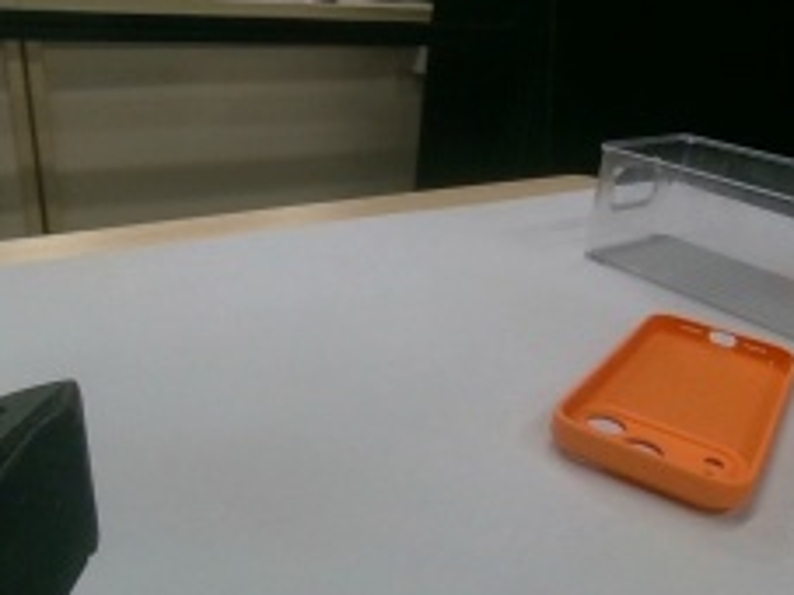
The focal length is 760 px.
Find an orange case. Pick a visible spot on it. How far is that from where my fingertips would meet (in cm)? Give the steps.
Where the fingertips would meet: at (439, 411), depth ≈ 11.4 cm
Orange case: at (669, 418), depth ≈ 32.2 cm
Forward = object depth - fingertip depth = 32.2 - 11.4 = 20.8 cm
Right of the fingertips ≈ 11.5 cm
Down from the fingertips ≈ 1.7 cm
Total distance = sqrt(forward^2 + right^2 + down^2) = sqrt(20.8^2 + 11.5^2 + 1.7^2) = 23.8 cm
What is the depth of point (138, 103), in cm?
150.3
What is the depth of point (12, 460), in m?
0.08
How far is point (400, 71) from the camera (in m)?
1.84
